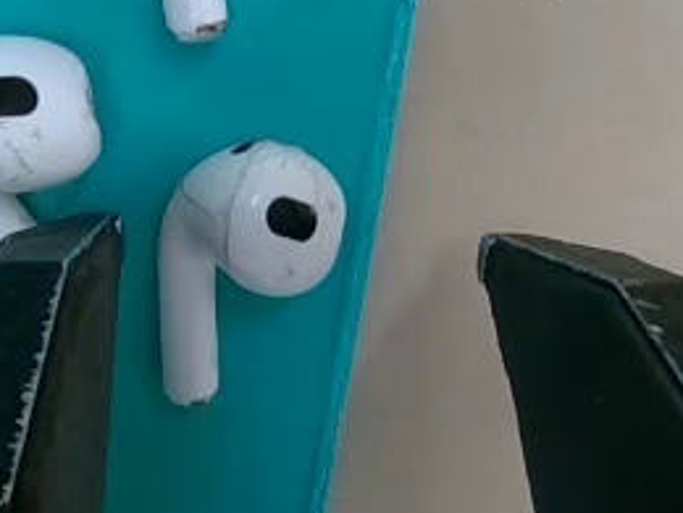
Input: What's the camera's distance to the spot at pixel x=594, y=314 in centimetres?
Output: 8.4 cm
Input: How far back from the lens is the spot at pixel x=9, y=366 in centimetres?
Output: 7.0 cm
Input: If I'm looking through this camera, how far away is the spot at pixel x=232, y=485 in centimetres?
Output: 12.1 cm
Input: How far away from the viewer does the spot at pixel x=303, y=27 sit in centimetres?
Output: 10.5 cm
